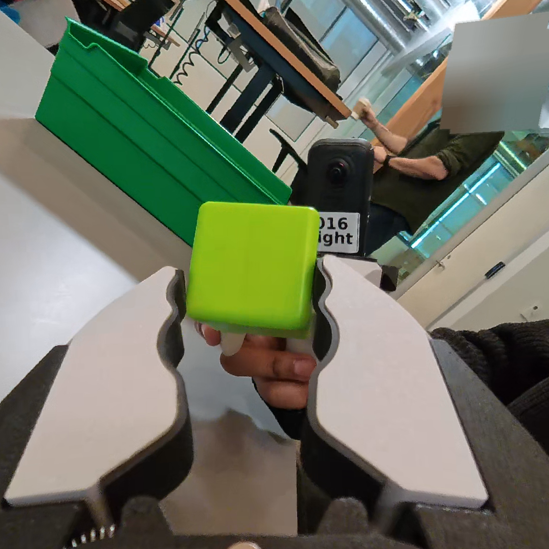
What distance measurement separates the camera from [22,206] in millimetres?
281

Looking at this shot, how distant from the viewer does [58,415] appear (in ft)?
0.232

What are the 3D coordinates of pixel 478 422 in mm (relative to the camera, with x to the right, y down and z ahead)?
(37, 28, 74)

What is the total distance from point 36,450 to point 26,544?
0.016m

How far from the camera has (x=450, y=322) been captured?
3.080m

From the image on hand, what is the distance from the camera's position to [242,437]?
258 mm

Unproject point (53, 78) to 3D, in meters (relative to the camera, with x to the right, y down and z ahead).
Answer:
(-0.221, -0.192, 0.392)

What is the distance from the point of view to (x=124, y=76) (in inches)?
15.00

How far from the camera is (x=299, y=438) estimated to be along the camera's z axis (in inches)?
10.09

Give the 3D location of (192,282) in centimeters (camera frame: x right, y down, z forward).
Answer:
(-2.8, 0.3, 13.0)

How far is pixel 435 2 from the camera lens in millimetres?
4661

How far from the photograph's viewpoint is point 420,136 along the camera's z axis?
7.654 ft

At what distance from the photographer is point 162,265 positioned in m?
0.364
